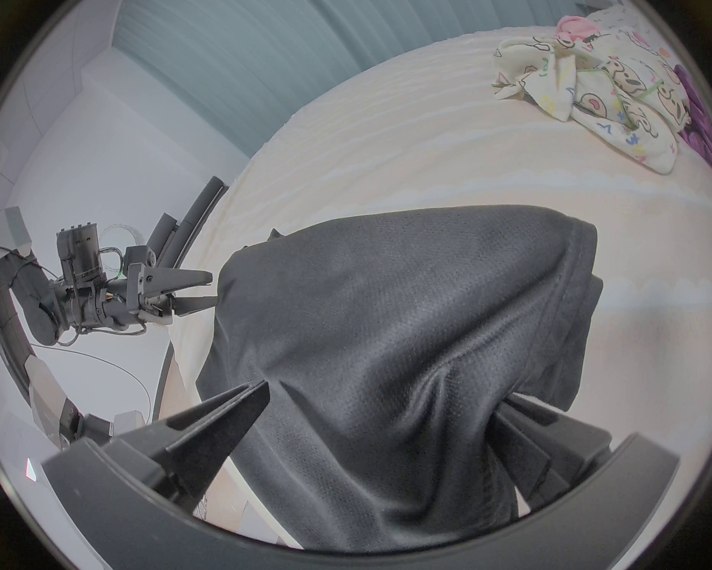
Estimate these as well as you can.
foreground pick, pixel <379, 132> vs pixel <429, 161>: Pixel <429, 161>
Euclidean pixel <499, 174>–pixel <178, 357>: 57.1 cm
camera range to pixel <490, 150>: 12.3 cm
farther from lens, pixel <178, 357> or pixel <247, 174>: Pixel <247, 174>
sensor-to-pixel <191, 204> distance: 170.0 cm
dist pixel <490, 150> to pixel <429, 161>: 5.4 cm
